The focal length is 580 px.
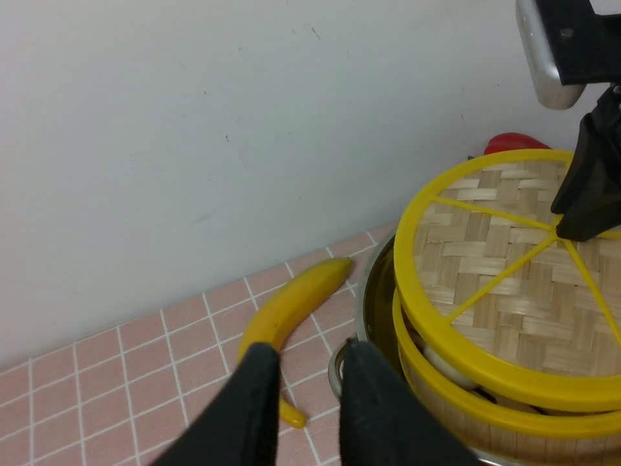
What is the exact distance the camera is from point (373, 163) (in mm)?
585

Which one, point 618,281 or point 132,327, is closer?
point 618,281

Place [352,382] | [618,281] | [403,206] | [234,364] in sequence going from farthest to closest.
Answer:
1. [403,206]
2. [234,364]
3. [618,281]
4. [352,382]

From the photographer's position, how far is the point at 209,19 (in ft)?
1.480

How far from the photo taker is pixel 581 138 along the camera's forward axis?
348mm

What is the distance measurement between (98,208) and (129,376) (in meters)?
0.164

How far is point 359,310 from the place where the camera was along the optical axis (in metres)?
0.469

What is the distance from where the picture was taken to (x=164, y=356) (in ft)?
1.855

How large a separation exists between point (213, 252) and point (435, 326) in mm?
280

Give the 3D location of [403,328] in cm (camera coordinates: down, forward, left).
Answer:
(7.0, 42.8, -6.8)

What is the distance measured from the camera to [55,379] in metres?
0.572

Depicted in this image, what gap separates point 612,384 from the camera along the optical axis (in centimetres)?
34.1

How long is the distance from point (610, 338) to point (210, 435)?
0.341 metres

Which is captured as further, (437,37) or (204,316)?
(204,316)

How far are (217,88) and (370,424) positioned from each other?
1.428ft

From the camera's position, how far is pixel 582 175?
13.91 inches

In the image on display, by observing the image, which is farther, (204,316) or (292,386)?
(204,316)

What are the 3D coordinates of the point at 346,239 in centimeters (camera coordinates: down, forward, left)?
(0.7, 62.8, -3.9)

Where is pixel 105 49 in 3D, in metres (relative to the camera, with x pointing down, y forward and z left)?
(-0.139, 0.441, 0.155)

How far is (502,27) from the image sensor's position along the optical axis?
1.762 ft

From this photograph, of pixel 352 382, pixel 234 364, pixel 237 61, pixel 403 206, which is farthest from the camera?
pixel 403 206

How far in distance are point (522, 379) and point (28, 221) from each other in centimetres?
41.9

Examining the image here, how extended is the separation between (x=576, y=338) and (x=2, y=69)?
43.6 centimetres
